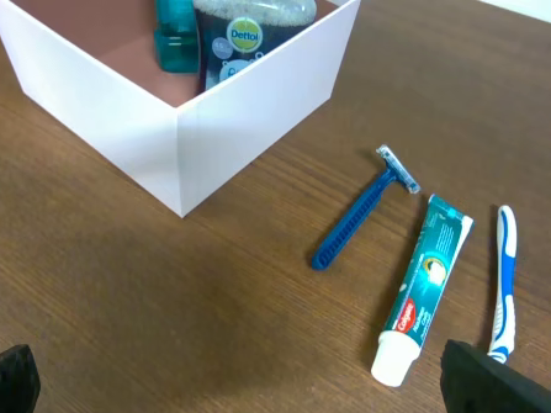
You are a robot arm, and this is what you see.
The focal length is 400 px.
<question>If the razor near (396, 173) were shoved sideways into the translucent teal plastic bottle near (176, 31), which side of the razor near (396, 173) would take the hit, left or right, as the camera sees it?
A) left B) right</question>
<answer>A) left</answer>
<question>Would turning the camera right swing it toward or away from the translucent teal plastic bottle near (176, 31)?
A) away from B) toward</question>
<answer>A) away from</answer>
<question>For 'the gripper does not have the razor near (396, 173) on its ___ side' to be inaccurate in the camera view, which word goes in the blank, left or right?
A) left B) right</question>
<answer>B) right</answer>
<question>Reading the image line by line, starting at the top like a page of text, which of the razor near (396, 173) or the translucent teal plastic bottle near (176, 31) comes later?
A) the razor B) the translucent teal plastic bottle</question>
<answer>A) the razor</answer>
